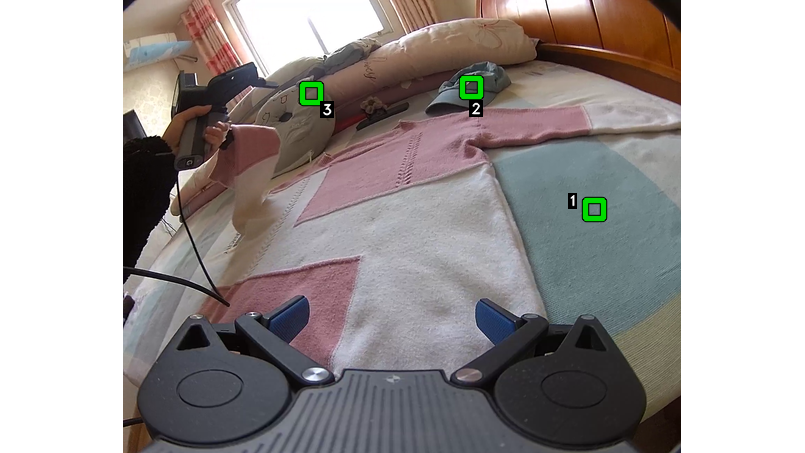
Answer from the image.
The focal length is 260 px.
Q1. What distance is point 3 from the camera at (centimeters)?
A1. Roughly 67.5 cm

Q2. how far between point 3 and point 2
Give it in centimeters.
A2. Roughly 47.2 cm

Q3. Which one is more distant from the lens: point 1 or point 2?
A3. Point 2

